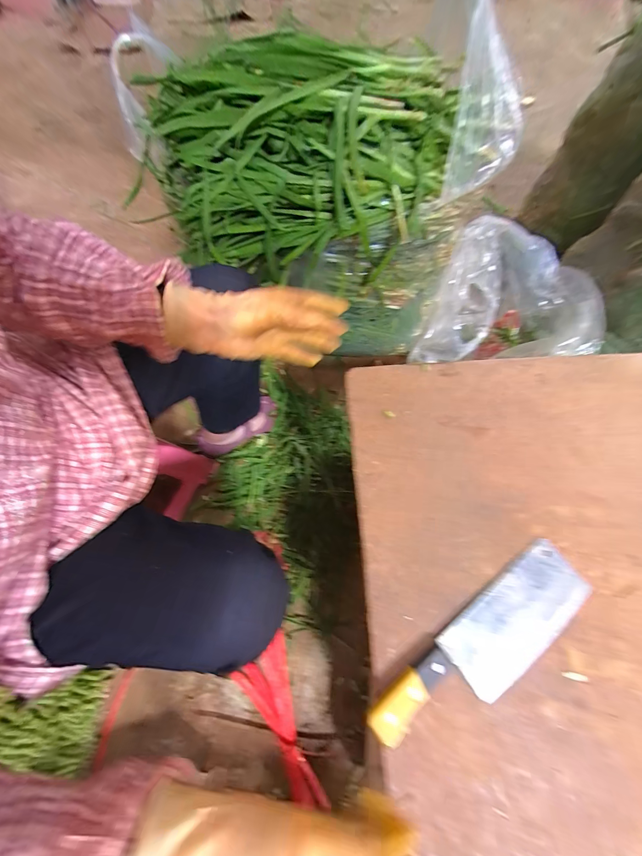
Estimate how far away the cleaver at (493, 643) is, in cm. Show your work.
Edges: (387, 747), (571, 564)
Physical span ≈ 26.8 cm
Apparent span = √((571 − 387)² + (747 − 564)²) = 260 px
Focal length ≈ 310 px
Distance from the camera = focal length × physical span ÷ apparent span = 310 × 26.8 ÷ 260 = 32.0 cm
